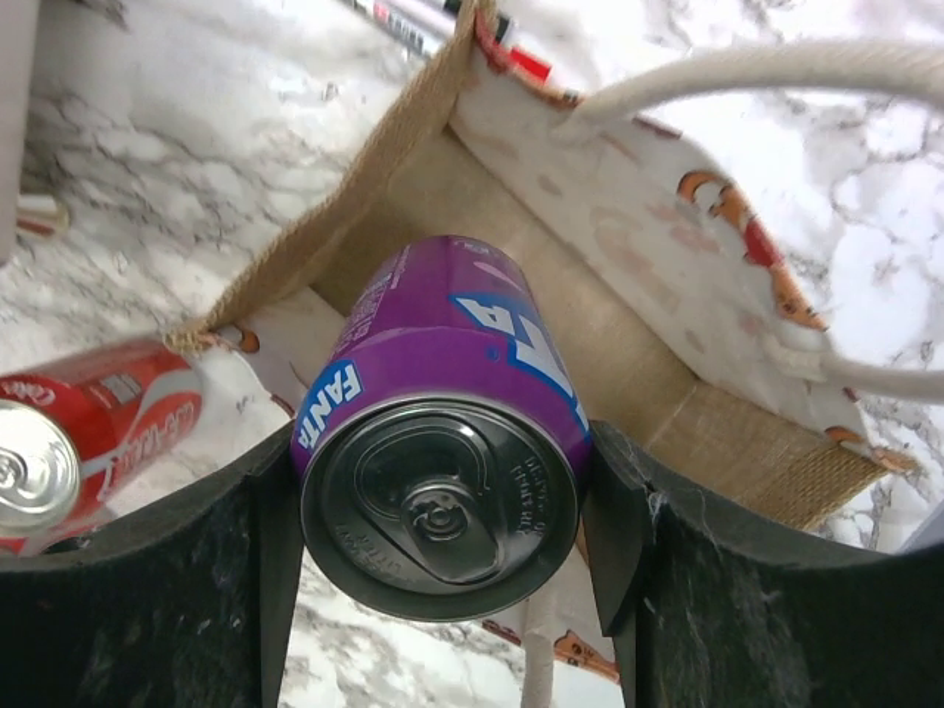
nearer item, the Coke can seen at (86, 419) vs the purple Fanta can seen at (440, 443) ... purple Fanta can
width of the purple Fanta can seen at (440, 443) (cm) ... 6.0
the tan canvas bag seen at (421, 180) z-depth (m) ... 0.310
